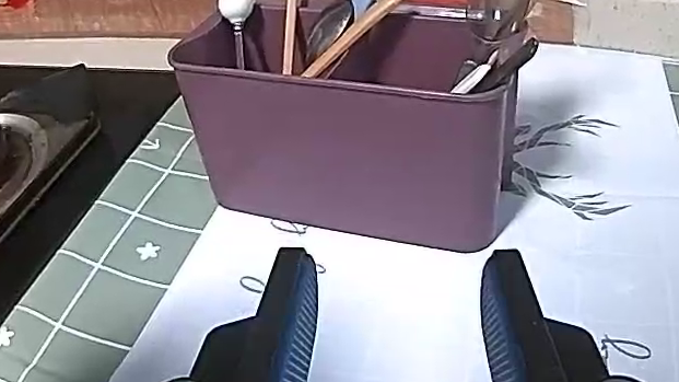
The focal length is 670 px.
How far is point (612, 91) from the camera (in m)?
0.503
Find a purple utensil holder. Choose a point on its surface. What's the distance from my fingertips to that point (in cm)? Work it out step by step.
Where the fingertips would meet: at (404, 281), depth ≈ 12.9 cm
Purple utensil holder: at (374, 149), depth ≈ 34.7 cm
Ahead = object depth - fingertip depth = 34.7 - 12.9 = 21.8 cm
Right of the fingertips ≈ -1.4 cm
Down from the fingertips ≈ -0.9 cm
Straight-line distance = sqrt(ahead^2 + right^2 + down^2) = sqrt(21.8^2 + (-1.4)^2 + (-0.9)^2) = 21.9 cm
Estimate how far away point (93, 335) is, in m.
0.321
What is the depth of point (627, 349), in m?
0.299
